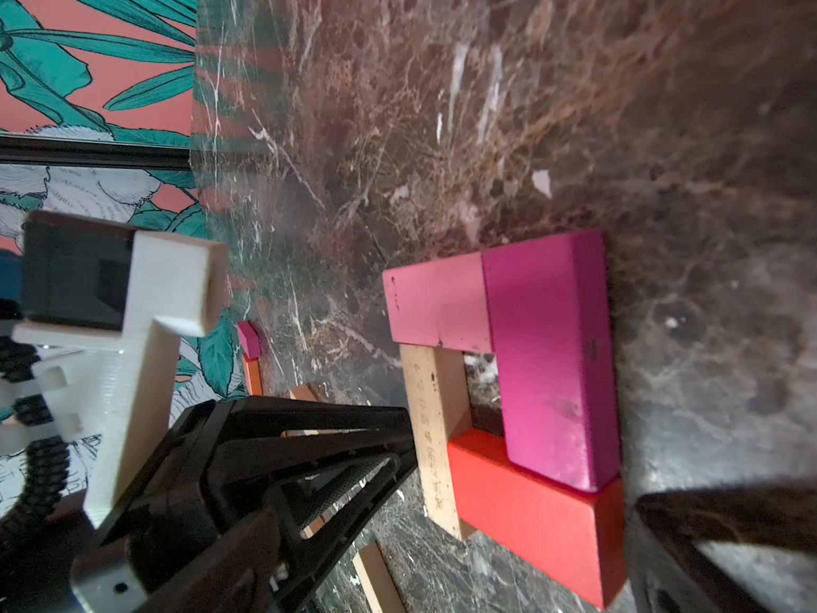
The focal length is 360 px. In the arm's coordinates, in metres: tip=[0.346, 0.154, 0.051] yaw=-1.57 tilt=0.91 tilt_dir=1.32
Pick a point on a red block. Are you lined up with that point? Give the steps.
Red block: pixel (539, 521)
Going straight down, the gripper lands at: (512, 487)
Error right in the picture ≈ 0.010 m
Error up in the picture ≈ -0.005 m
Picture right, in the arm's axes = (cos(yaw), sin(yaw)) = (cos(-1.57), sin(-1.57)) = (0.001, -1.000)
Picture up, in the arm's axes = (-sin(yaw), cos(yaw)) = (1.000, 0.001)
Move = error right · picture right + error up · picture up = 0.010 · (0.001, -1.000) + (-0.005) · (1.000, 0.001) = (-0.005, -0.010) m
Goal = tip + move = (0.346, 0.154) + (-0.005, -0.010) = (0.341, 0.144) m
Length of the move = √((-0.005)² + (-0.010)²) = 0.011 m
Lined up (within 0.02 m)? 0.011 < 0.02, so yes
